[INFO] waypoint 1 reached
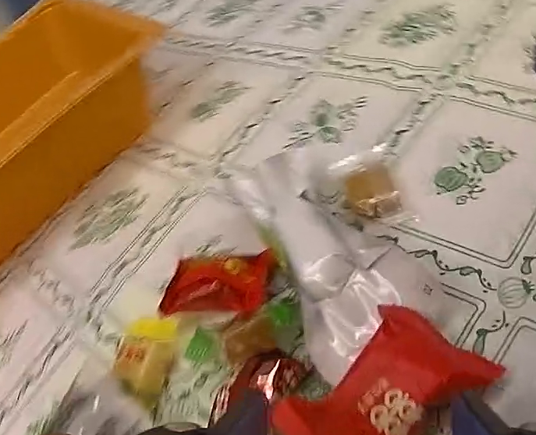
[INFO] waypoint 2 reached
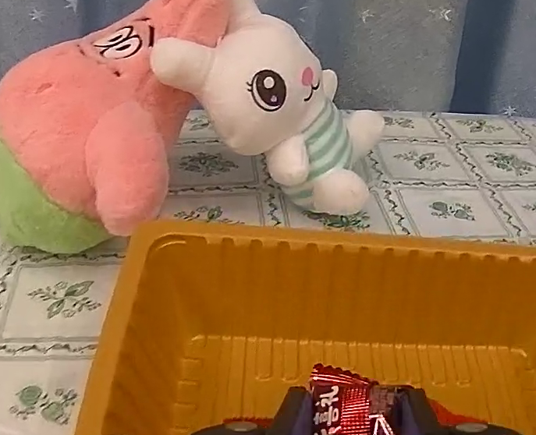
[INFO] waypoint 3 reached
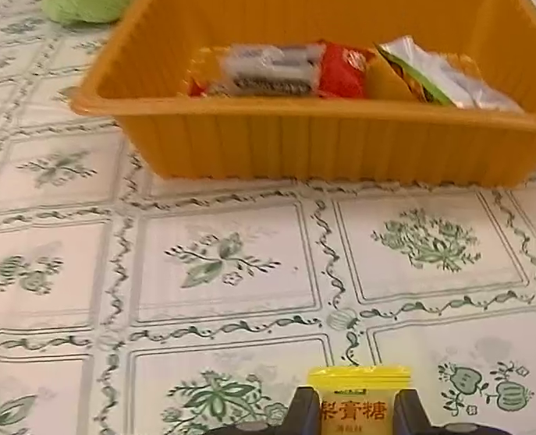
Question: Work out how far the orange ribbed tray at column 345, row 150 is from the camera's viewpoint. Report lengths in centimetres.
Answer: 29.2 cm.

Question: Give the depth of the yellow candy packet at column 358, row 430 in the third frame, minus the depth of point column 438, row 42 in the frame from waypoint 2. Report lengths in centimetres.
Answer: -44.8 cm.

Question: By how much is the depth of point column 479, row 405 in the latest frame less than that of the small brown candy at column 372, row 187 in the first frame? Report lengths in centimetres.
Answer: 3.7 cm.

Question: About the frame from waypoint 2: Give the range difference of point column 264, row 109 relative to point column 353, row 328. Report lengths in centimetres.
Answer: 5.2 cm.

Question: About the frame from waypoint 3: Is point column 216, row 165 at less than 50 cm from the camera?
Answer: Yes.

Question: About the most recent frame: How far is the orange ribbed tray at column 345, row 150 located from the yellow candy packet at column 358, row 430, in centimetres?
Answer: 17.8 cm.

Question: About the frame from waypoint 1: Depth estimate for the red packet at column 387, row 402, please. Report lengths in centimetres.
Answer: 16.4 cm.

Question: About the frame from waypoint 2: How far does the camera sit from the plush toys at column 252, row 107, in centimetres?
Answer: 38.8 cm.

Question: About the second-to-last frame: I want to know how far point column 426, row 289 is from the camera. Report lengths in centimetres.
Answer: 32.6 cm.

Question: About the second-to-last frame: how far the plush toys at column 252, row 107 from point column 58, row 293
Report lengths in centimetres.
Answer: 18.0 cm.

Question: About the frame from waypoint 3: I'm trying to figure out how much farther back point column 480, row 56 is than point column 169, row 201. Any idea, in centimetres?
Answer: 10.2 cm.

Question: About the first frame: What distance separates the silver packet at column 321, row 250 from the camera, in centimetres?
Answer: 21.8 cm.

